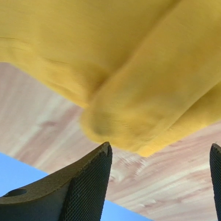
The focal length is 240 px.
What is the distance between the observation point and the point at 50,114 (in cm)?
22.6

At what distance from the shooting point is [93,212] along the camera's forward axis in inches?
4.41

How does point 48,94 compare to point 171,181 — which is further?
point 171,181

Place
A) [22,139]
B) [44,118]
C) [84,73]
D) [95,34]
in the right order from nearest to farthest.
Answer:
[95,34], [84,73], [44,118], [22,139]

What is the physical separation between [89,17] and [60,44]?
2.8 cm

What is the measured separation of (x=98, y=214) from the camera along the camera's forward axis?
0.120 metres

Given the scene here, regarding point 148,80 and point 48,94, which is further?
point 48,94

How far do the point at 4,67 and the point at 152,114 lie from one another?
11.7cm

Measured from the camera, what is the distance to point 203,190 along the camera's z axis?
9.92 inches

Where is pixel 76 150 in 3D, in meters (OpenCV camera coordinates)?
(-0.034, 0.042, 0.262)

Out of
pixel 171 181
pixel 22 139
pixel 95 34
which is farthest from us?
pixel 22 139

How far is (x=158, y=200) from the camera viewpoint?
30.2 cm

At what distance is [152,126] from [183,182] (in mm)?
116

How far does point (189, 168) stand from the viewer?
0.227 metres

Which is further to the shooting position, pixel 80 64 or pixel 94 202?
pixel 80 64

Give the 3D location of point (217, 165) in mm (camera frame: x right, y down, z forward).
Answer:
(57, 30, 118)

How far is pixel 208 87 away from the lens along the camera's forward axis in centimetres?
13.6

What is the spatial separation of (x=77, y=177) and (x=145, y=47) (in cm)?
8.3

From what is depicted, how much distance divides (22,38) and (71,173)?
10.1 centimetres

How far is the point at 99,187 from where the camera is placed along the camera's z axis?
0.121 m

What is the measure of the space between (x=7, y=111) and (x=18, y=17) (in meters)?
0.114

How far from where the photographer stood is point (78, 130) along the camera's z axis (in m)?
0.233

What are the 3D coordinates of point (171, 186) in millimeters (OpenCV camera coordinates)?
(70, 87, 263)
